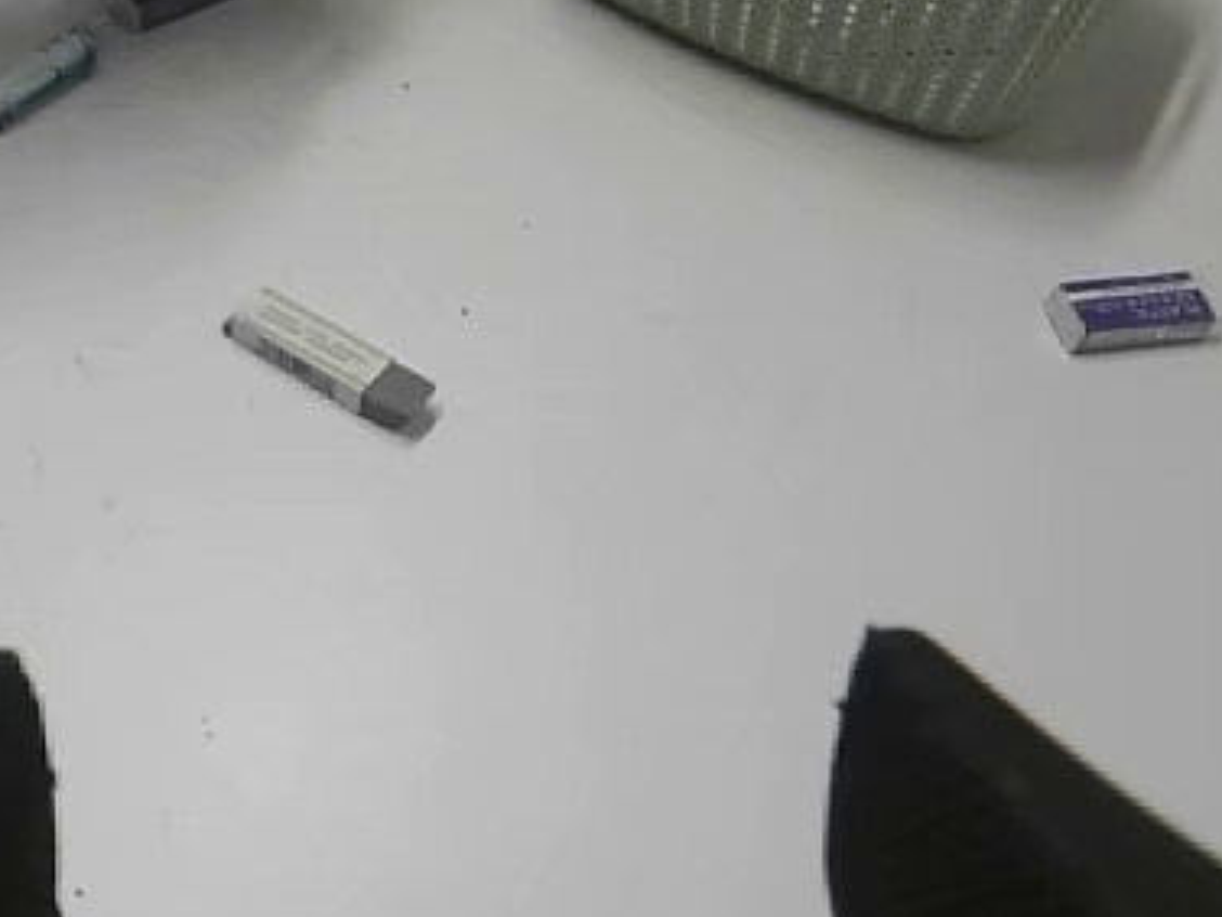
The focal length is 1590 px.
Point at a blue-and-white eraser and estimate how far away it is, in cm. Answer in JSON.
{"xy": [1165, 307], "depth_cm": 46.6}
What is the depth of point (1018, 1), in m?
0.464
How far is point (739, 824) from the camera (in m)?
0.365
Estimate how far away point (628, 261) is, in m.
0.473
